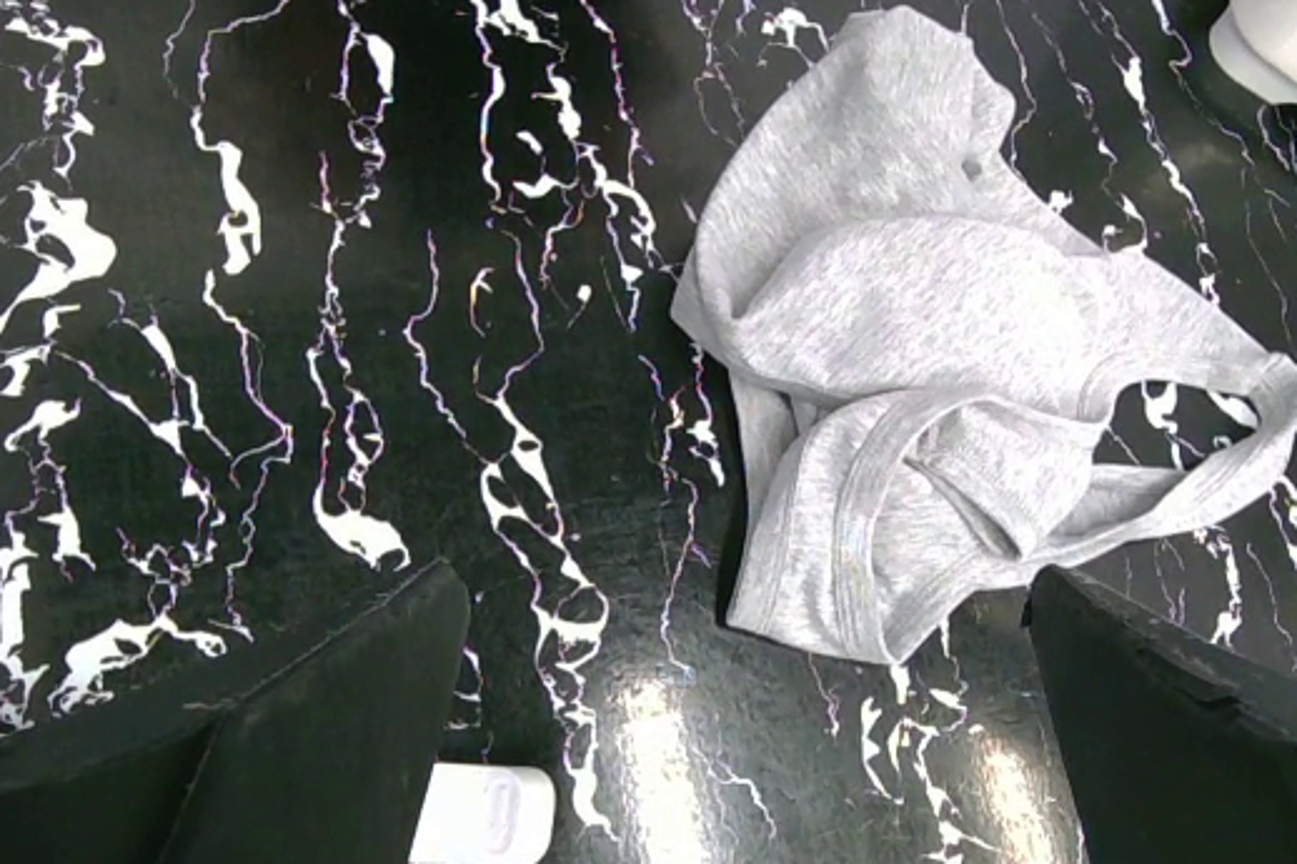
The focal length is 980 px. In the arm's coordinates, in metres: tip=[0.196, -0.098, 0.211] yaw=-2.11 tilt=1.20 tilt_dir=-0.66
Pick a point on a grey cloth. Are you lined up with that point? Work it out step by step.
Grey cloth: at (930, 344)
Where the gripper would land if lowered straight down: (577, 682)
Offset right in the image ≈ 0.111 m
Offset up in the image ≈ 0.120 m
Image right, in the arm's axes = (cos(yaw), sin(yaw)) = (cos(-2.11), sin(-2.11)) = (-0.513, -0.858)
Image up, in the arm's axes = (-sin(yaw), cos(yaw)) = (0.858, -0.513)
Move = offset right · image right + offset up · image up = 0.111 · (-0.513, -0.858) + 0.120 · (0.858, -0.513) = (0.046, -0.157) m
Target = tip + move = (0.196, -0.098) + (0.046, -0.157) = (0.242, -0.255) m
Distance to move = √(0.046² + (-0.157)²) = 0.164 m
Lined up (within 0.02 m)? 0.164 ≥ 0.02, so no
